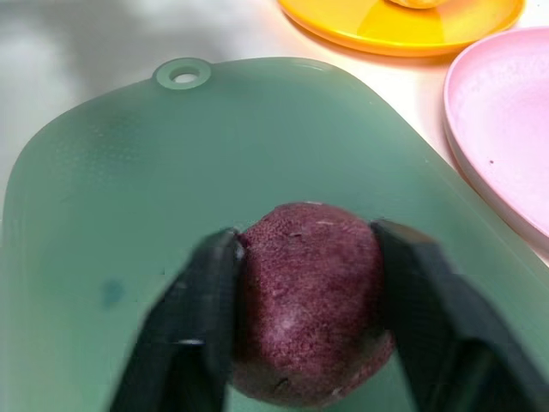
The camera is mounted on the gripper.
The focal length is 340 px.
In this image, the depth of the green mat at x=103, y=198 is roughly 17.0 cm.
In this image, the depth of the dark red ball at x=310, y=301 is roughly 7.9 cm.
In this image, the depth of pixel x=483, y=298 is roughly 6.5 cm.
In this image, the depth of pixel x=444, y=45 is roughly 23.0 cm.
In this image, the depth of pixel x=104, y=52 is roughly 24.3 cm.
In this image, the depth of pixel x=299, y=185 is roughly 17.5 cm.
